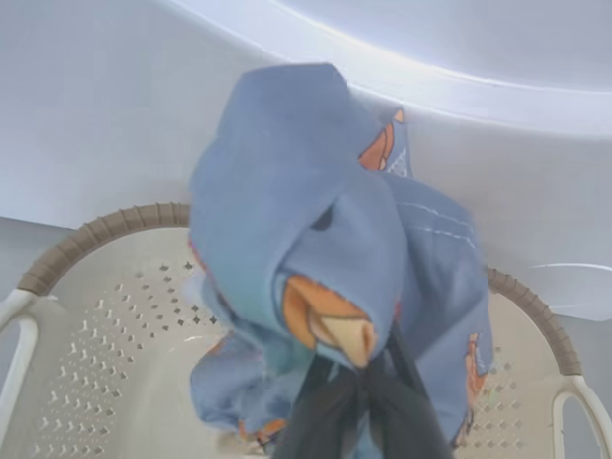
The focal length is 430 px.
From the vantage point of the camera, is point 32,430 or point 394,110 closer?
point 394,110

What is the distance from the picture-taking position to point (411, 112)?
0.17 meters

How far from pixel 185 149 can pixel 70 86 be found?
51mm

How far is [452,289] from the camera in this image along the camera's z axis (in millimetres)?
101

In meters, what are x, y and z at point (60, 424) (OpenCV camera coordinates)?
(-0.129, 0.103, 0.244)

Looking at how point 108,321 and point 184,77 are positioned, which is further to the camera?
point 108,321

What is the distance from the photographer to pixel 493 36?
0.15 metres

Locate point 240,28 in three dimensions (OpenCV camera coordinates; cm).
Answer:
(-2.2, -6.8, 15.3)

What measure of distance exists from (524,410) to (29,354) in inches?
10.39

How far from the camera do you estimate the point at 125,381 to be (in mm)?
305

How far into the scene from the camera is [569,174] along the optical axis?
189 millimetres

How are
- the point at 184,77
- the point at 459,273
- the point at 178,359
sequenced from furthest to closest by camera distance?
the point at 178,359 > the point at 184,77 > the point at 459,273

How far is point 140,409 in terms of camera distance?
0.31 meters

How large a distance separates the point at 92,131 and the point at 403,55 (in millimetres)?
144

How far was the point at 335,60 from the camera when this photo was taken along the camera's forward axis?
0.16 metres

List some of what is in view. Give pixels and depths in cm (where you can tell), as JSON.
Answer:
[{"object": "basket", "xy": [102, 432], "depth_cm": 28.9}, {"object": "clothes", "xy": [305, 203]}]

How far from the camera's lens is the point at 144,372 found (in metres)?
0.32

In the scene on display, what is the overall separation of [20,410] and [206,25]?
0.18 meters
